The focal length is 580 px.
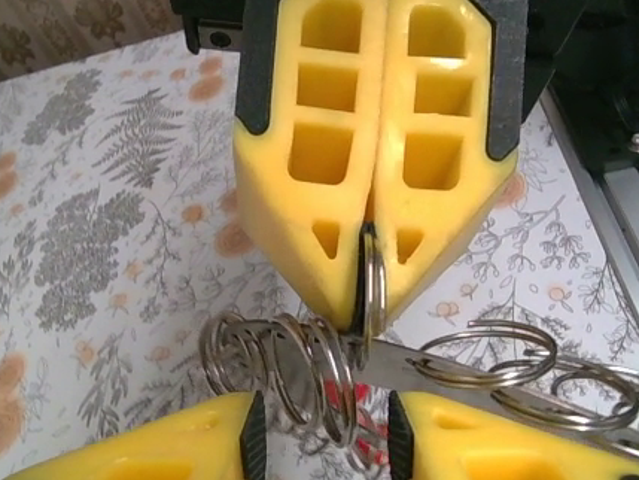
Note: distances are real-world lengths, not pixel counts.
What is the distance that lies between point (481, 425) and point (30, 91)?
0.77 metres

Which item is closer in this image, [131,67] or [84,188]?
[84,188]

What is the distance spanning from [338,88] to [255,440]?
6.1cm

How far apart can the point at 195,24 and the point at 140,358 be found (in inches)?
12.48

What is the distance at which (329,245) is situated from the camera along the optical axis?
0.10 m

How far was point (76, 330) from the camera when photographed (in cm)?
45.2

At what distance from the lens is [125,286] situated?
0.47 metres

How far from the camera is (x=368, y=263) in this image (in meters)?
0.10

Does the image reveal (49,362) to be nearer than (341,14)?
No

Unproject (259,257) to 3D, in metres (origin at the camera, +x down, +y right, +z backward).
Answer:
(0.013, -0.046, -0.446)

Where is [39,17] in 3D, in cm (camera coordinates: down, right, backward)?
(-29.3, -36.9, -74.1)

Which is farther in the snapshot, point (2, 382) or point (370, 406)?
point (2, 382)

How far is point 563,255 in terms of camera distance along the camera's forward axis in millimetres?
375

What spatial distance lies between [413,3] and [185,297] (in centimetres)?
36.7

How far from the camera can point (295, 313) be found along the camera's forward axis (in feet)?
1.33

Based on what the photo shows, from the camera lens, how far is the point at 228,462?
7.3 cm

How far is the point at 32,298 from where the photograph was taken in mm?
486
